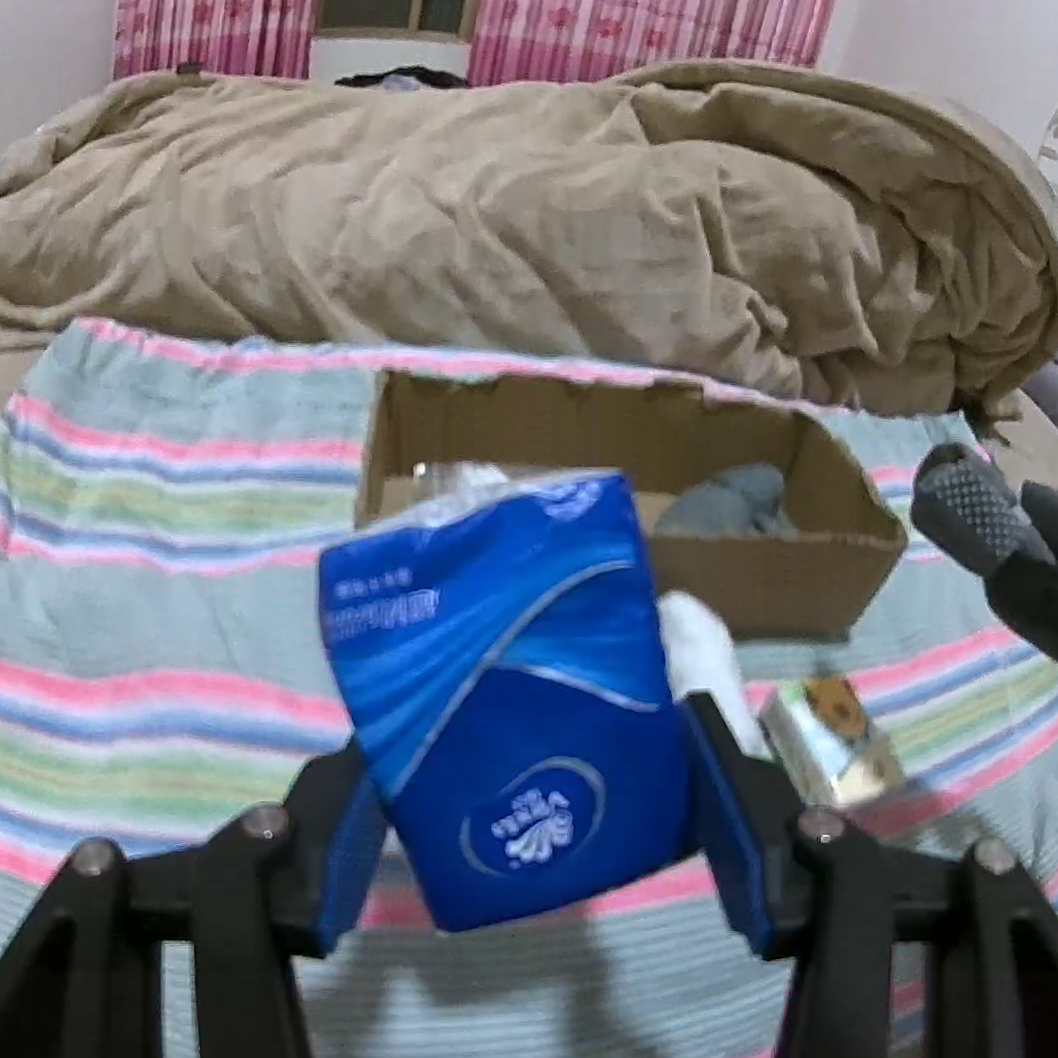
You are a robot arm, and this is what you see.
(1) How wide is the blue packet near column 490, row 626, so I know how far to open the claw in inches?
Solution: approx. 2.0 in
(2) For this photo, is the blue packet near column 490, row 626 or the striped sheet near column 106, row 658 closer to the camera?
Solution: the blue packet
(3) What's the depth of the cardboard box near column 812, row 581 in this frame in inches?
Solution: approx. 10.4 in
